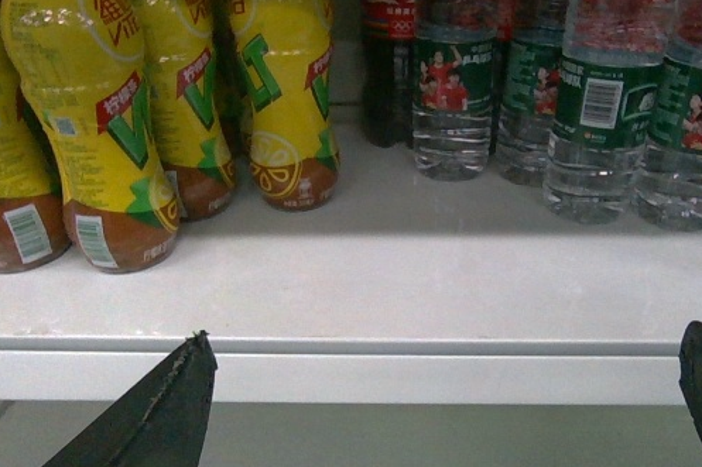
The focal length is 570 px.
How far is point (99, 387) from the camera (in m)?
0.307
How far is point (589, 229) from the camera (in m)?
0.409
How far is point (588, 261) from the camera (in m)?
0.374
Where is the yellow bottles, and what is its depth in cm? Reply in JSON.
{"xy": [98, 91], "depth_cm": 29.7}
